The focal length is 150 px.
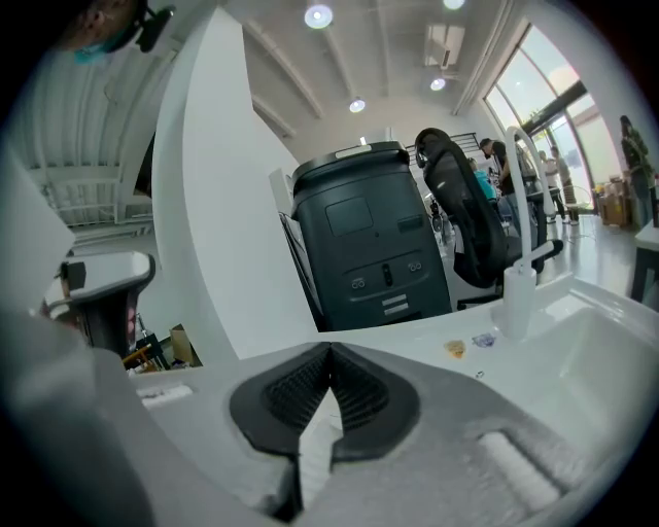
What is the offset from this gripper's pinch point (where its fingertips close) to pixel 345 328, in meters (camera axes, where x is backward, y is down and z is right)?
(-0.498, 0.214, 0.060)

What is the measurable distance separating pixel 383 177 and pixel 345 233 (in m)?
0.26

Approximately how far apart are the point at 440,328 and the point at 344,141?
6.10m

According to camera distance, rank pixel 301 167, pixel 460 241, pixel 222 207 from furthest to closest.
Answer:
pixel 460 241, pixel 301 167, pixel 222 207

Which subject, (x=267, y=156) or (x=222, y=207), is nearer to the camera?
(x=222, y=207)

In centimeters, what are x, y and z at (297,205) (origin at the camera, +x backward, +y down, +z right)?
(-61.8, -24.2, -14.8)

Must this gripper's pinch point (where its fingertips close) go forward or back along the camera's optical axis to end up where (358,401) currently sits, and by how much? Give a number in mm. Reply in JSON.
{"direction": "back", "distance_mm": 35}

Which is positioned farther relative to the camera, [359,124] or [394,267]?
[359,124]

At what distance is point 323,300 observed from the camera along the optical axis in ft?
2.04

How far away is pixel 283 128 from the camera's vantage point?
4.37 metres

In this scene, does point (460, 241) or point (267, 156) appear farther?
point (267, 156)

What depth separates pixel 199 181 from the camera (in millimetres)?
190

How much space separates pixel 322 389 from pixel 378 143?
0.64 m

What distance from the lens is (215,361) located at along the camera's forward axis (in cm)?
22.7

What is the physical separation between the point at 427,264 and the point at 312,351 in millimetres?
611

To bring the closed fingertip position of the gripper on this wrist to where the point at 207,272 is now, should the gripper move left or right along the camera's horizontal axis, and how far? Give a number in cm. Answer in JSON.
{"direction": "left", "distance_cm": 17.3}

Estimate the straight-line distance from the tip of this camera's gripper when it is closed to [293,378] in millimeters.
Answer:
41

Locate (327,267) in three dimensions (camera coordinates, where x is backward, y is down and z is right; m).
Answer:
(-0.588, 0.015, -0.017)

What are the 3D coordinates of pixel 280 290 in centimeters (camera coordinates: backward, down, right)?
(-32.8, 6.0, -11.4)

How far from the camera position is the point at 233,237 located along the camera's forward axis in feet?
0.80

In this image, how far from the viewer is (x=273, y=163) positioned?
1.92 m

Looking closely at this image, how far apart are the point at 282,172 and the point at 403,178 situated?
1653mm

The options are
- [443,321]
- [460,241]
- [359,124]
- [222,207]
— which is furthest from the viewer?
[359,124]

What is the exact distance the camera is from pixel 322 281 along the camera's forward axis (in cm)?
60.9

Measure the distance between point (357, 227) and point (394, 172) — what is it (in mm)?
270

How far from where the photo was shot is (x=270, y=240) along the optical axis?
0.34 meters

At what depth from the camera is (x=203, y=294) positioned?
0.19 m
